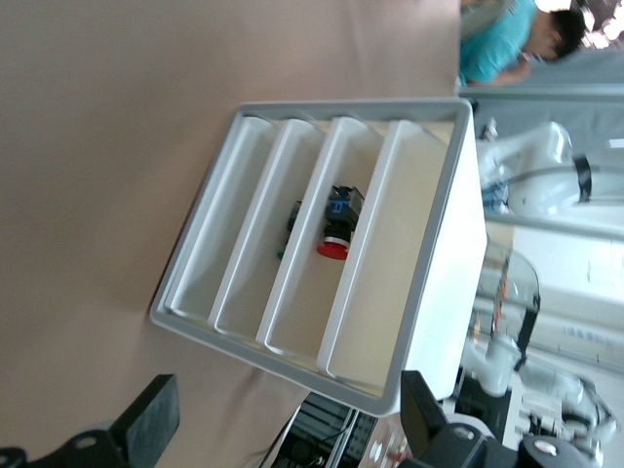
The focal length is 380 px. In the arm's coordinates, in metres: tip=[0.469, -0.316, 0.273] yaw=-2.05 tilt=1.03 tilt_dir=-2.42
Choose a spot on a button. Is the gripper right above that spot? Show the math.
Button: at (333, 227)
Where the gripper would land: (11, 247)
Offset right in the picture ≈ 0.236 m
Offset up in the picture ≈ -0.032 m (as if seen from straight overhead; perspective puts the point's pixel above the landing spot)
Picture right, in the arm's axes = (cos(yaw), sin(yaw)) = (cos(-2.05), sin(-2.05)) = (-0.461, -0.887)
Picture up, in the arm's axes = (-sin(yaw), cos(yaw)) = (0.887, -0.461)
Move = offset right × picture right + offset up × picture up = 0.236 × (-0.461, -0.887) + (-0.032) × (0.887, -0.461) = (-0.137, -0.195) m
New position = tip + move = (0.469, -0.316) + (-0.137, -0.195) = (0.332, -0.511) m
Distance to move = √((-0.137)² + (-0.195)²) = 0.238 m
Lined up (within 0.02 m)? 0.238 ≥ 0.02, so no
